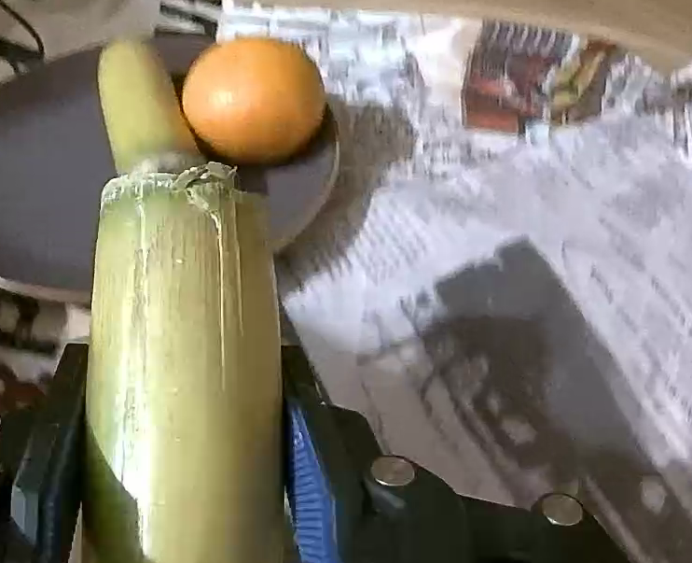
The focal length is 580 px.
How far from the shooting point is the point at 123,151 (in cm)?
21.5

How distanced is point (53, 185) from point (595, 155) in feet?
0.960

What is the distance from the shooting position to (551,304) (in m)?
0.229

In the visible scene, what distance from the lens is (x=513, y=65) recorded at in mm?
339

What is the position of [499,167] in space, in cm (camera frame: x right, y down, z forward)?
(8.1, -5.6, 28.8)

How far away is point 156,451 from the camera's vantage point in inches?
3.38

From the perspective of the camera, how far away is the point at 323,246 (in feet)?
0.780

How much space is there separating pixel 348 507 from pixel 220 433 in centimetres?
2.5

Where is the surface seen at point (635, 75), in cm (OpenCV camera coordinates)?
(20.0, -12.3, 32.9)

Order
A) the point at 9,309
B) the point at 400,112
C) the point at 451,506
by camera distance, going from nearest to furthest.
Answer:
the point at 451,506, the point at 9,309, the point at 400,112

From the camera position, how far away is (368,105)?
320 mm

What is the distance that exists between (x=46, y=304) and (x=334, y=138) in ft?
0.468

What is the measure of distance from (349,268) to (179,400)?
14.6 centimetres

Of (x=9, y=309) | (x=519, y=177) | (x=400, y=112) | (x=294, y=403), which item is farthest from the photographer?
(x=400, y=112)

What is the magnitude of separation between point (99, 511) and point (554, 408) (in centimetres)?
16.5

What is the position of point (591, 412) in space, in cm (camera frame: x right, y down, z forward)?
(9.5, 4.9, 20.1)

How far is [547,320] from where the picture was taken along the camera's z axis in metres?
0.224

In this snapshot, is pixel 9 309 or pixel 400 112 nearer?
pixel 9 309

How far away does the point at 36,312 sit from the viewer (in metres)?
0.201

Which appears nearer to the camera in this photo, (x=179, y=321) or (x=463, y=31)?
(x=179, y=321)

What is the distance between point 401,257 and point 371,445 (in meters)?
0.149

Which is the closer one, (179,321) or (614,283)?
(179,321)

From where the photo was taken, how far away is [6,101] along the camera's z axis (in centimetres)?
25.8
